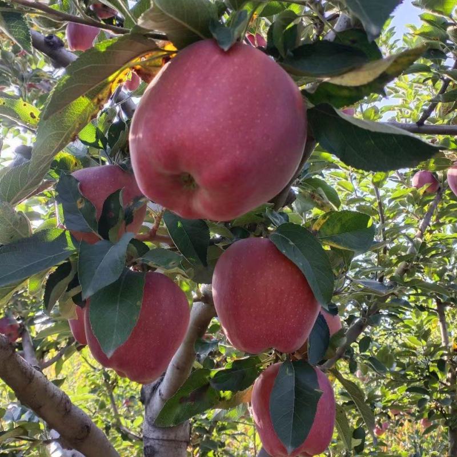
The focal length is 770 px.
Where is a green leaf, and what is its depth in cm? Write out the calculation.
Position in the image: (366, 141)
Opposite edges: (309, 123), (429, 158)
Span in pixels = sqrt((429 - 309)**2 + (158 - 123)**2) = 125 px
Physical span ~ 6.6 cm
Distance = focal length * physical span / span in pixels = 770 * 6.6 / 125 = 40.7 cm
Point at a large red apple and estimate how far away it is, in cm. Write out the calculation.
Position in the image: (217, 132)
Opposite edges: (153, 200), (277, 65)
Span in pixels = sqrt((277 - 153)**2 + (200 - 65)**2) = 183 px
Physical span ~ 9.4 cm
Distance = focal length * physical span / span in pixels = 770 * 9.4 / 183 = 39.6 cm
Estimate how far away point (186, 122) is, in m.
0.38
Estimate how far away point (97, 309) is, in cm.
43.4
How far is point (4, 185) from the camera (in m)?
0.51
